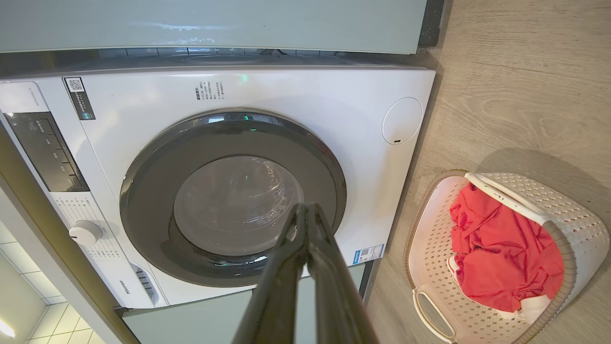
spatial distance the surface at (292, 190) to the surface at (384, 134) ... 0.259 meters.
depth to the surface at (110, 284) ... 0.570 meters.
nearer the camera, the surface at (265, 199) or the surface at (458, 171) ... The surface at (458, 171).
the surface at (240, 136) camera depth ... 0.433 meters.
